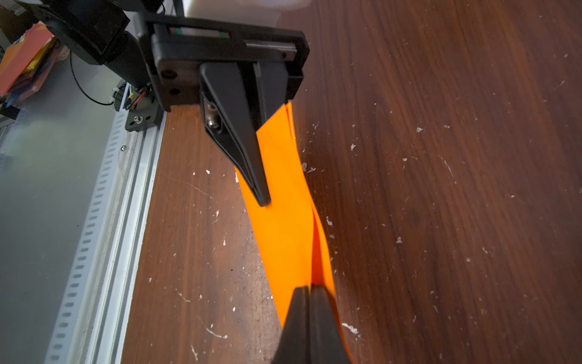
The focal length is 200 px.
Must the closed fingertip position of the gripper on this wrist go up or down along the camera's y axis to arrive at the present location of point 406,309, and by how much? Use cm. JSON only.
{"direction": "down", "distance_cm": 4.4}

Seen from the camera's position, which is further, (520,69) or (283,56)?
(520,69)

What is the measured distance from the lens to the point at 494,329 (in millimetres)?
145

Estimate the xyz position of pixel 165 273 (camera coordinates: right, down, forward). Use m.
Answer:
(-0.162, 0.102, 0.245)

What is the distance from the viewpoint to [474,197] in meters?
0.173

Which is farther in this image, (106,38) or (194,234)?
(106,38)

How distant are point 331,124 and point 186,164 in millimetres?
208

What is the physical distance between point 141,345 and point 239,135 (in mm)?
263

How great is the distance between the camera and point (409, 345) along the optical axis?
15.7 centimetres

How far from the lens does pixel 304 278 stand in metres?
0.094

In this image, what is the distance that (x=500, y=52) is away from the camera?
0.670ft

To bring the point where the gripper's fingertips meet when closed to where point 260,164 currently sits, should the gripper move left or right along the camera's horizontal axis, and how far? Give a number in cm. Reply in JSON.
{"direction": "left", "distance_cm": 2.4}

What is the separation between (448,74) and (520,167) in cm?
10.8

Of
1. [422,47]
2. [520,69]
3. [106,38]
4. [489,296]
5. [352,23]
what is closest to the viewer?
[489,296]

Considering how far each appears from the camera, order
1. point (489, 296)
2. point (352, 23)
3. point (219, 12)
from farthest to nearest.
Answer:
1. point (352, 23)
2. point (489, 296)
3. point (219, 12)

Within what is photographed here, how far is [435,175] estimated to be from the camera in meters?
0.188

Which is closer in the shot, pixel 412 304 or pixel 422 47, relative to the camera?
pixel 412 304

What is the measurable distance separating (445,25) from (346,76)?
0.393 ft

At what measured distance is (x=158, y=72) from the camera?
0.365 feet

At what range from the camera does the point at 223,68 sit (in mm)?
117

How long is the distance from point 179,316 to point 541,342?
1.012 feet

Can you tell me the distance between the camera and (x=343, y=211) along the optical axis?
202 mm

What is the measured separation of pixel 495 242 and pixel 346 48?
249 millimetres

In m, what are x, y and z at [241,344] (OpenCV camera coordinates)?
(-0.055, 0.143, 0.194)

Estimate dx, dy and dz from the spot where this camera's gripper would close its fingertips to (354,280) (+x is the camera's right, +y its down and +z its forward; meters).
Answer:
(0.048, 0.030, 0.086)

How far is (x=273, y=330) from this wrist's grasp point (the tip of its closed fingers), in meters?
0.124

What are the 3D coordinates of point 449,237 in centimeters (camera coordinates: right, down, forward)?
(12.5, 4.2, 17.0)
